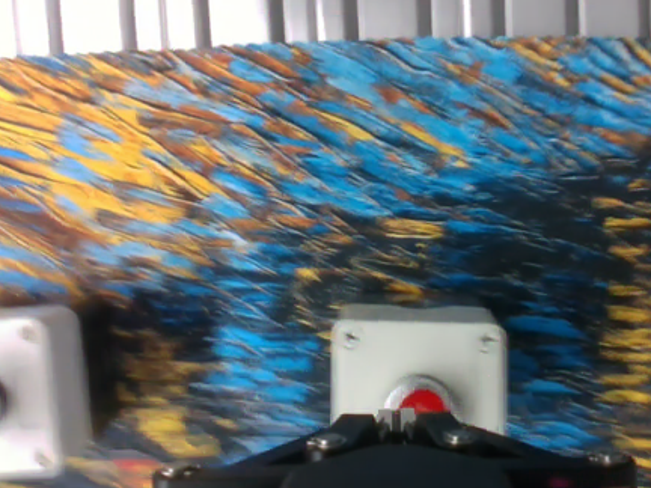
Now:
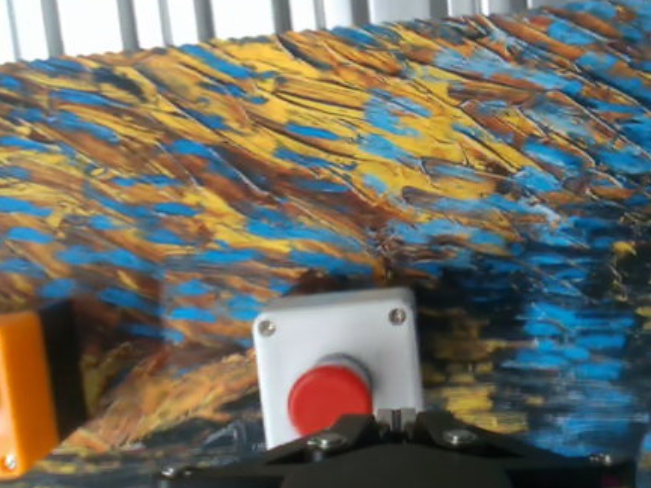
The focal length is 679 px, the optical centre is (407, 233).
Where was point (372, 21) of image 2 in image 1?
[66, 51]
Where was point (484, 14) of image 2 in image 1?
[170, 49]
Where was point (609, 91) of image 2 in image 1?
[289, 126]
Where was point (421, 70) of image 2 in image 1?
[111, 97]
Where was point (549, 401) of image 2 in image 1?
[237, 423]
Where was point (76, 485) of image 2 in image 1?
out of view
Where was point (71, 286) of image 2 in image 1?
out of view
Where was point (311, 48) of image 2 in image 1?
[6, 74]
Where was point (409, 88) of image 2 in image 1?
[100, 114]
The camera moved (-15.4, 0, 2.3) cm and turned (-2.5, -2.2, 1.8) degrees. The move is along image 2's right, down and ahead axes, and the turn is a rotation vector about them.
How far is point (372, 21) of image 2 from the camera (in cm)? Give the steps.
Match in image 1: (66, 51)
Lens distortion: small
With the camera's turn undone = (66, 51) rotated by (2.5, 2.2, -1.8) degrees = (88, 33)
Parallax in x = 88 - 372 = -284 px
Pixels from centre = 88 - 407 = -319 px
Depth = (focal length * move right - pixels from centre * move ahead) / parallax = (679 * (-15.4) - (-319) * 2.3) / (-284) = (-10456.6 - (-733.7)) / (-284) = -9722.9 / (-284) = 34.2 cm
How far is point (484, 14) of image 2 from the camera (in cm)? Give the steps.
Match in image 1: (170, 49)
Lens distortion: small
With the camera's turn undone = (170, 49) rotated by (2.5, 2.2, -1.8) degrees = (190, 27)
Parallax in x = 190 - 484 = -294 px
Pixels from centre = 190 - 407 = -217 px
Depth = (focal length * move right - pixels from centre * move ahead) / parallax = (679 * (-15.4) - (-217) * 2.3) / (-294) = (-10456.6 - (-499.1)) / (-294) = -9957.5 / (-294) = 33.9 cm
